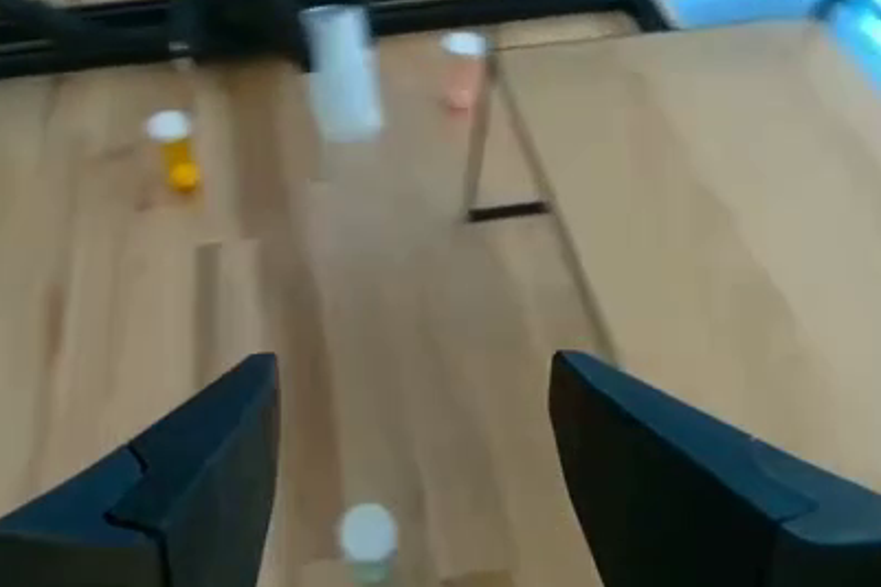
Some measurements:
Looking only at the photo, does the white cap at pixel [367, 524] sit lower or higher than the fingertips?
lower
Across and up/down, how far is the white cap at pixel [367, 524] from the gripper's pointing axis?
left by 8 mm, then down by 179 mm
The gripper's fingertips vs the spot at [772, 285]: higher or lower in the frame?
lower
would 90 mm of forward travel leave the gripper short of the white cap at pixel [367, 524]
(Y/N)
Y
